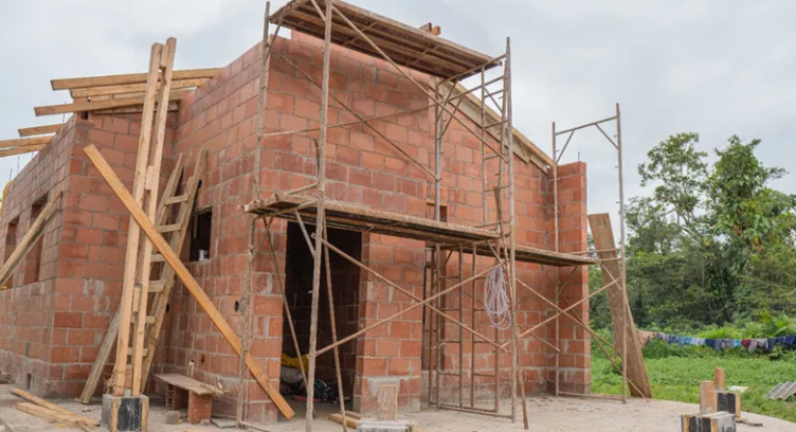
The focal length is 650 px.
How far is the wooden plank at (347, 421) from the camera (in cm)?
736.7
